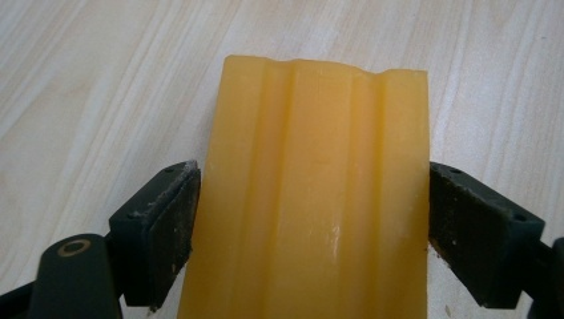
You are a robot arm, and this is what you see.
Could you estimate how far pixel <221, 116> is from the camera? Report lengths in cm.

Roughly 8.3 centimeters from the viewpoint.

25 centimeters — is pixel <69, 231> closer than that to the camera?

yes

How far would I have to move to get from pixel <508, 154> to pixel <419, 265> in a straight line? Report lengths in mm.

Close to 82 millimeters.

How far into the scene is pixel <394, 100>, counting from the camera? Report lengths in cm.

That's 8.3 centimeters.

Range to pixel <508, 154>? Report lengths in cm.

12.1 centimeters or so.

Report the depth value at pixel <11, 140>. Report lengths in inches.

The camera is 5.2 inches from pixel <11, 140>.

